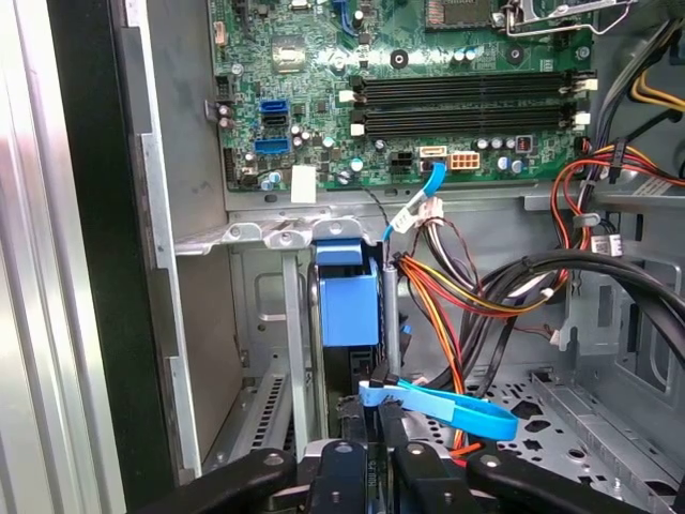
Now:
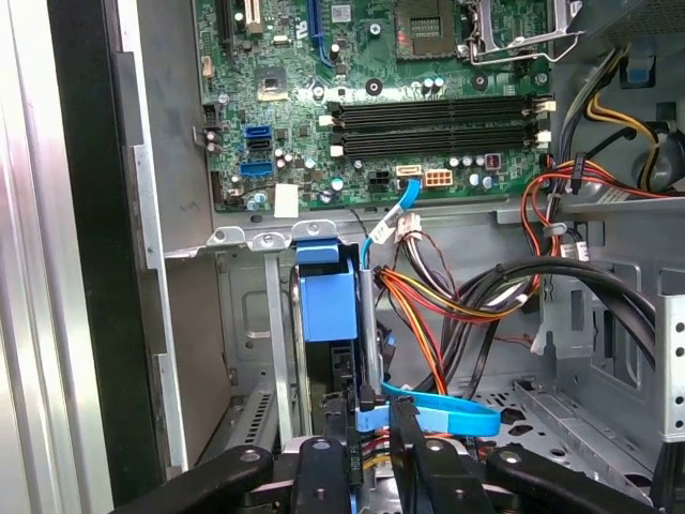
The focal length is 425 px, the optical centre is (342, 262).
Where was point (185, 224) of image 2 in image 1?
[197, 207]
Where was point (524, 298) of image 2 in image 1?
[550, 292]
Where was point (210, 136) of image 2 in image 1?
[222, 110]
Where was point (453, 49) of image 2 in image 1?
[487, 18]
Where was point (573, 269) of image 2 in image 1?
[606, 266]
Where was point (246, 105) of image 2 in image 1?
[261, 77]
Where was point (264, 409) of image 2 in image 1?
[277, 394]
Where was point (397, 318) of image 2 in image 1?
[415, 307]
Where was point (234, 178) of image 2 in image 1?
[248, 156]
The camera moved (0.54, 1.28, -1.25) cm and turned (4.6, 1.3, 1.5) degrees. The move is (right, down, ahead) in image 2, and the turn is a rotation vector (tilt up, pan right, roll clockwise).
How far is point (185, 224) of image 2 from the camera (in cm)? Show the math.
In image 1: (197, 207)
Lens distortion: small
Corrected for the turn = (197, 207) rotated by (-4.6, -1.3, -1.5) degrees = (186, 245)
Parallax in y = 245 - 224 = 21 px
Pixels from centre = 245 - 262 = -17 px
Depth = (focal length * move down - pixels from centre * move ahead) / parallax = (425 * 1.28 - (-17) * (-1.25)) / 21 = (544 - 21.25) / 21 = 522.75 / 21 = 24.9 cm
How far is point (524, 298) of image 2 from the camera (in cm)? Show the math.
In image 1: (550, 292)
Lens distortion: small
Corrected for the turn = (550, 292) rotated by (-4.6, -1.3, -1.5) degrees = (541, 321)
Parallax in y = 321 - 298 = 23 px
Pixels from centre = 321 - 262 = 59 px
Depth = (focal length * move down - pixels from centre * move ahead) / parallax = (425 * 1.28 - 59 * (-1.25)) / 23 = (544 - (-73.75)) / 23 = 617.75 / 23 = 26.9 cm
